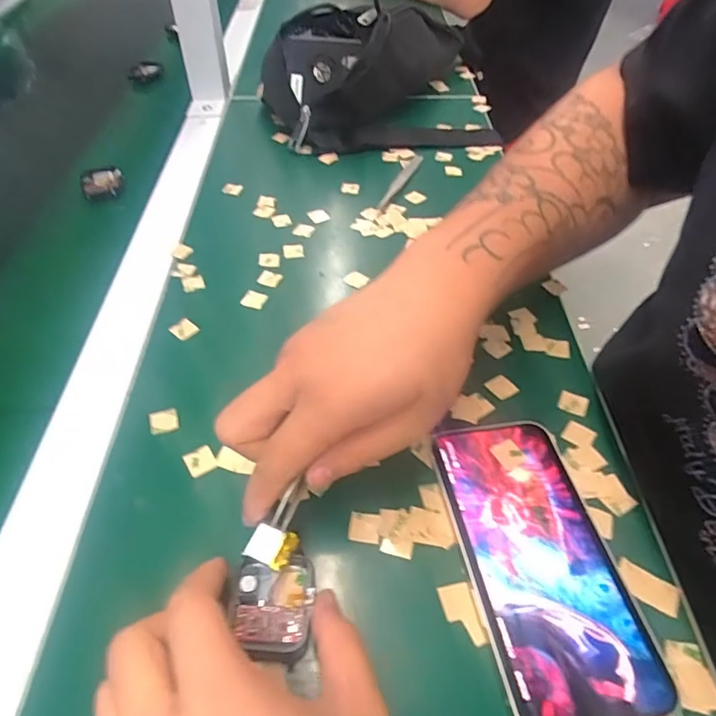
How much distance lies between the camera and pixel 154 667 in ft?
0.58

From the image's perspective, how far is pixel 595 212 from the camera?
1.042 feet

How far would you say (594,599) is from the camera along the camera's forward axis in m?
0.24

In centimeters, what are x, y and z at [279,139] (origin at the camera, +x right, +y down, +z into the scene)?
(-8.5, -23.4, 54.5)

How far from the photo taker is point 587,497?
11.02 inches

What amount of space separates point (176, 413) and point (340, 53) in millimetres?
406

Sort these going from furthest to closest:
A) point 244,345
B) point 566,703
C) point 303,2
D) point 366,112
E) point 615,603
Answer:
point 303,2 → point 366,112 → point 244,345 → point 615,603 → point 566,703

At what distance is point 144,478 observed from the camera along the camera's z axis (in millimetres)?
276

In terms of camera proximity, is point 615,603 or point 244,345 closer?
point 615,603

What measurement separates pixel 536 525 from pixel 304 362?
14.3 centimetres

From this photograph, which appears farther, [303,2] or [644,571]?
[303,2]

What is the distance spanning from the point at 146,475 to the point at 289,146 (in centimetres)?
38.3

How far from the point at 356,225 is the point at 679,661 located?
14.08 inches

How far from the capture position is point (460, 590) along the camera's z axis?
243 millimetres

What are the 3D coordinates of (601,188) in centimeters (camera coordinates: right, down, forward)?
(14.4, -10.1, 31.3)

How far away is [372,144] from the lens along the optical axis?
527mm

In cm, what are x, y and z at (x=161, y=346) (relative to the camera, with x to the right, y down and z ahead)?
(-13.5, -0.8, 34.1)

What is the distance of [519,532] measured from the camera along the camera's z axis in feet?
0.84

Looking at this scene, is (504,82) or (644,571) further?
(504,82)

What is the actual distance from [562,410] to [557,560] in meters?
0.10

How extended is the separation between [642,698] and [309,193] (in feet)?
1.42

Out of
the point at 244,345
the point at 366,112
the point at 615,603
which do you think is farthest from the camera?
the point at 366,112

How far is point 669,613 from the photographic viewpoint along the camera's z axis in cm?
24.3
